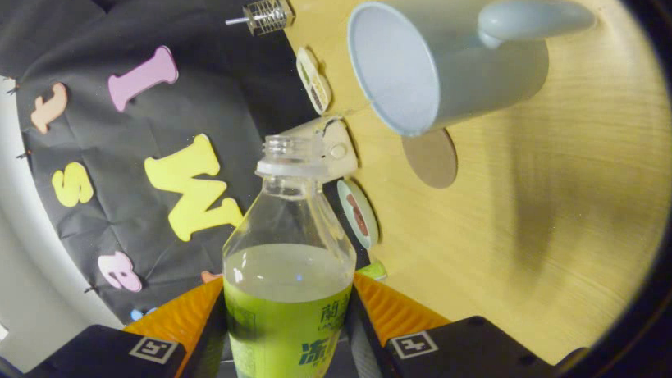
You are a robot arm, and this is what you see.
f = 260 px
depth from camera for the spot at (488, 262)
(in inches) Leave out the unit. 9.4
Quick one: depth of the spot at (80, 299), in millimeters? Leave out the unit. 876
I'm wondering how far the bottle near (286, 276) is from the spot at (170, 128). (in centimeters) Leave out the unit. 83.6
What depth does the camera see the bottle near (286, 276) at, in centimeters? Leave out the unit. 9.9
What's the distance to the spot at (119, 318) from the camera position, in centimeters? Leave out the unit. 95.3
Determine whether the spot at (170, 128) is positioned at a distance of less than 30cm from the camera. no
